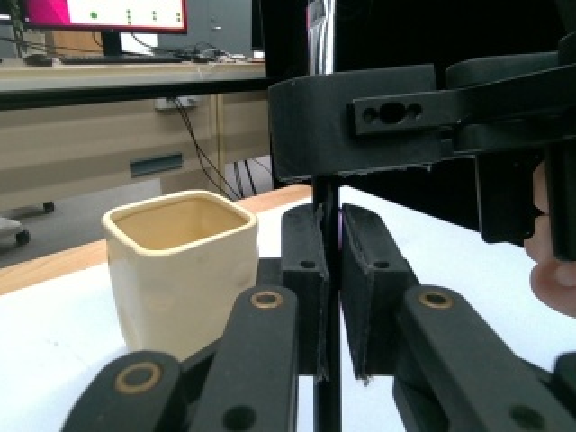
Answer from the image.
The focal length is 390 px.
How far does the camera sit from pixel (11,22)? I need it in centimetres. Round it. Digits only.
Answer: 138
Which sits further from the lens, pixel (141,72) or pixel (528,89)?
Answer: pixel (141,72)
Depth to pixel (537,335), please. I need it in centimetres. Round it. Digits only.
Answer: 31
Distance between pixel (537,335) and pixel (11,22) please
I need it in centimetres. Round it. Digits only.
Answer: 177
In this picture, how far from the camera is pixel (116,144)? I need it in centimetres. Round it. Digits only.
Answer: 138
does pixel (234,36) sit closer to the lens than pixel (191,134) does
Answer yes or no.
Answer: No.
